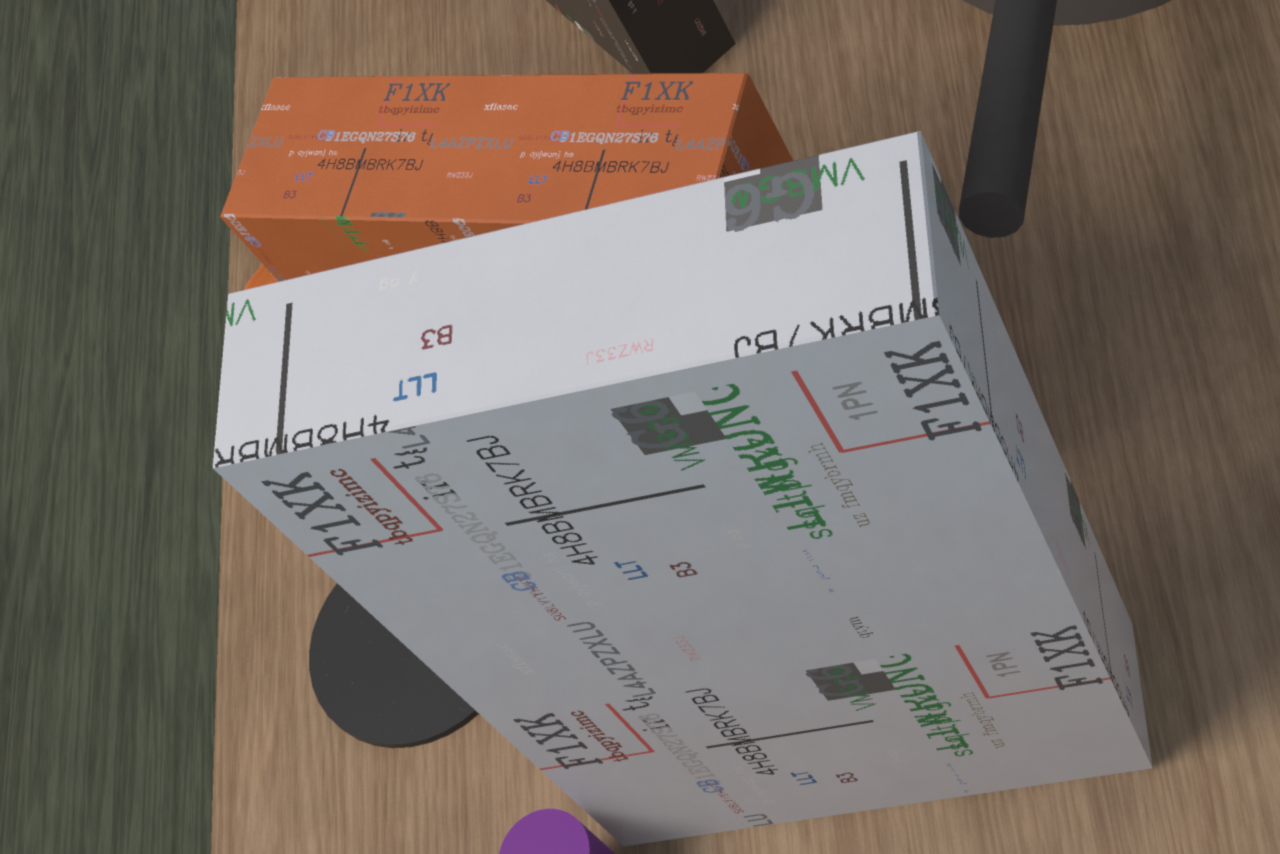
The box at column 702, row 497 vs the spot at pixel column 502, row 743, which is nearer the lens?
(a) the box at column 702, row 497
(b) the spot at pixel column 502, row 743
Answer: a
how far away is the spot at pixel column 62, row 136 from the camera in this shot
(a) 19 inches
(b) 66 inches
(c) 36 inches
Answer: b
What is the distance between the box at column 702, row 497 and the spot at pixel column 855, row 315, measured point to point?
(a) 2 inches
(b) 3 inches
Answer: b
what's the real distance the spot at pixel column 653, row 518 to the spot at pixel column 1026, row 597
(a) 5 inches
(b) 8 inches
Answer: a
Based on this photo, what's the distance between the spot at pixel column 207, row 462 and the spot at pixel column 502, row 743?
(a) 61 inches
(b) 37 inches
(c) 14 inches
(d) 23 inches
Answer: b
